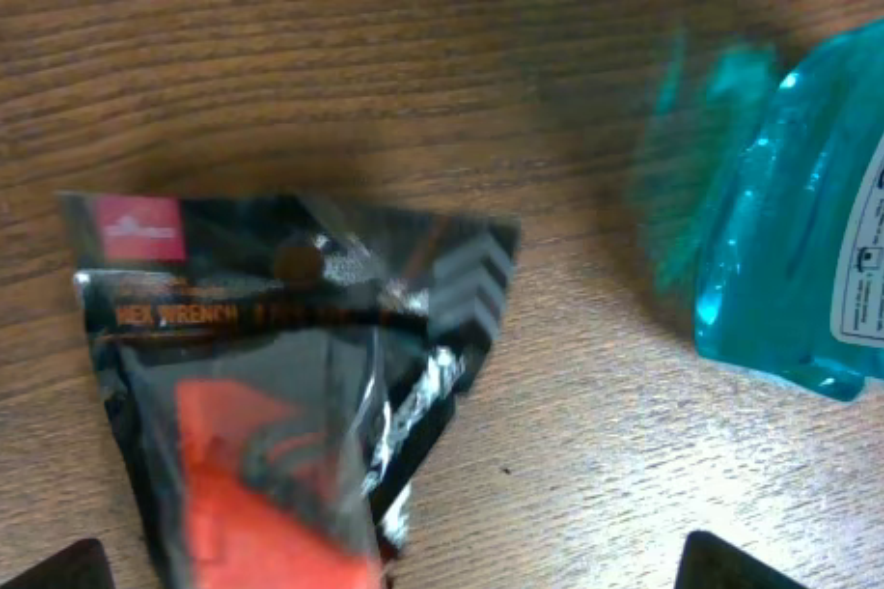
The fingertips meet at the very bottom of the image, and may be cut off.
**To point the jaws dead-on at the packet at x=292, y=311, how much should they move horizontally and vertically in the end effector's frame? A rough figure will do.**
left by 1 in, up by 1 in

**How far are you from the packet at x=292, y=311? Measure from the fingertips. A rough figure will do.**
roughly 2 in

